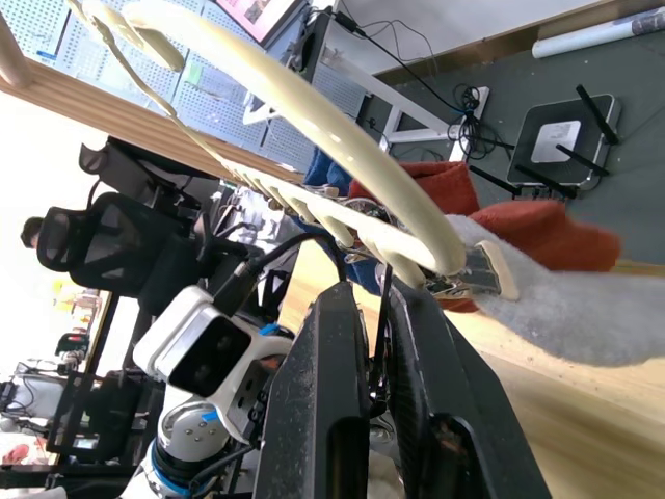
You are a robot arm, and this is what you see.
Prompt: In terms of distance from the camera, by what margin does the spot at pixel (561, 176) exceed the spot at pixel (640, 358)? No need to be exact. Tell me briefly.
Response: Around 886 millimetres deeper.

Prompt: Need the closer of the spot at pixel (288, 50) and the spot at pixel (629, 467) to the camera. Answer in a sentence.
Response: The spot at pixel (629, 467) is closer.

Prompt: Checking: how far is the spot at pixel (263, 389) from my camera right now? No need to be exact. Tell me briefly.
Response: Depth: 222 millimetres.

Prompt: Which is the more distant of the spot at pixel (610, 419) and the spot at pixel (605, 38)? Answer in a sentence.
Response: The spot at pixel (605, 38) is the more distant one.

Prompt: how far is the spot at pixel (629, 467) from the spot at pixel (263, 389) in real life
No need to be exact. Answer in a sentence.
Response: That's roughly 242 millimetres.

